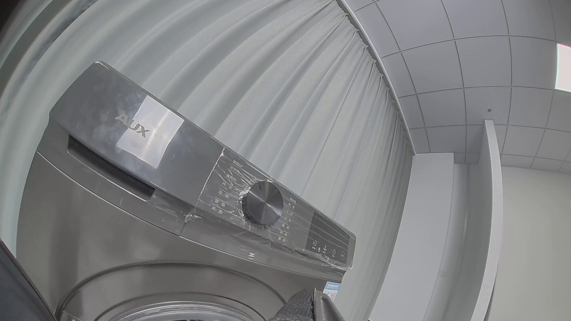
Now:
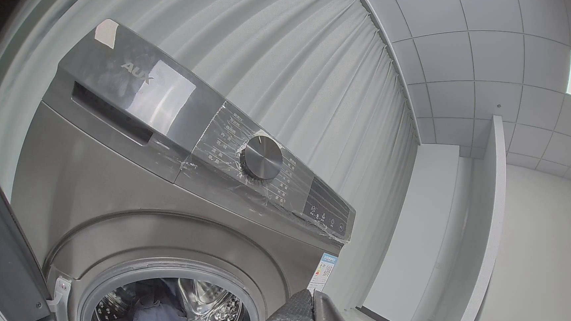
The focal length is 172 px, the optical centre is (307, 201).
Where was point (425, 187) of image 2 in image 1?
[422, 197]
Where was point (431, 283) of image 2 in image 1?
[436, 291]
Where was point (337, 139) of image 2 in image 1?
[333, 158]
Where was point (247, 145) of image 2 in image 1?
[248, 192]
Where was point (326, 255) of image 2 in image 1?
[329, 283]
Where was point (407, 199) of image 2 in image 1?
[406, 210]
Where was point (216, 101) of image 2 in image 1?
[215, 149]
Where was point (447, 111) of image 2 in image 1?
[439, 120]
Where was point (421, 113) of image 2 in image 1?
[414, 124]
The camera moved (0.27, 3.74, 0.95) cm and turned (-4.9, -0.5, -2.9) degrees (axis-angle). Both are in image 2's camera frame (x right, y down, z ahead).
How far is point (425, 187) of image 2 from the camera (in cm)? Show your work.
Same point in image 1: (422, 197)
Lens distortion: too large to triangulate
Estimated depth ~ 234.4 cm
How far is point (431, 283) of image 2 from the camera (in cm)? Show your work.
Same point in image 1: (436, 291)
Lens distortion: too large to triangulate
Estimated depth ~ 187.3 cm
